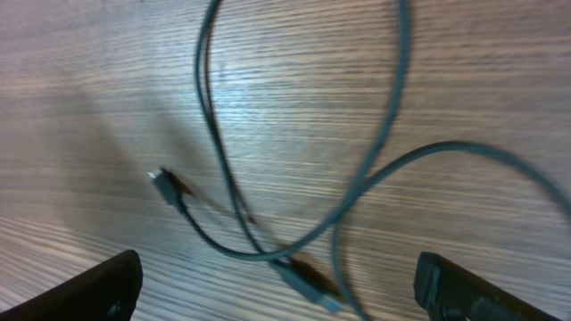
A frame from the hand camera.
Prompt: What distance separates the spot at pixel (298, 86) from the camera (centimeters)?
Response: 16.5 centimeters.

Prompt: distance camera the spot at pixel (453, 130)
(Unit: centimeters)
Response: Estimated at 13.9 centimeters.

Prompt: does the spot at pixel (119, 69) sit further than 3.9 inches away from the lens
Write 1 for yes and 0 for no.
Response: 1

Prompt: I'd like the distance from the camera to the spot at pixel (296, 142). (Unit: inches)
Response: 6.6 inches or so.

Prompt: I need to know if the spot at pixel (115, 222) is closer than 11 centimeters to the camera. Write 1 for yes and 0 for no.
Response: 0

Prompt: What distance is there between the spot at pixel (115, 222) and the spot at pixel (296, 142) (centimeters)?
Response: Looks like 16.7 centimeters.

